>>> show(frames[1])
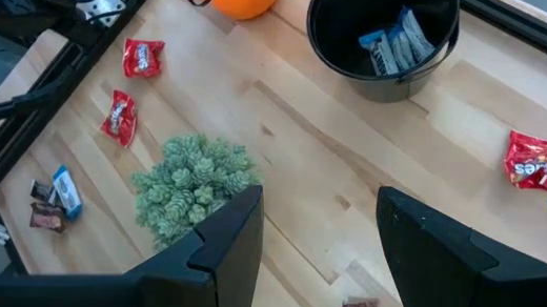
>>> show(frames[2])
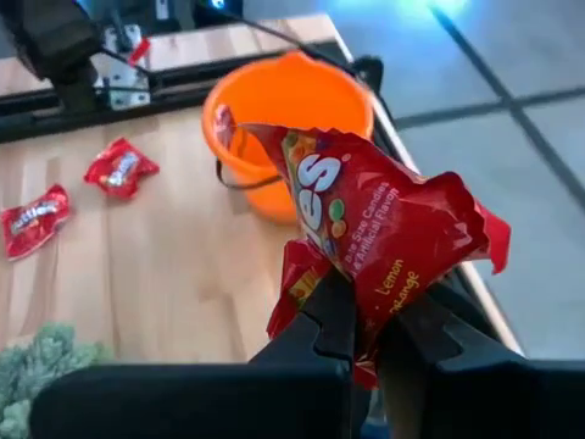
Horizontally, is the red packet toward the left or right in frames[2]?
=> left
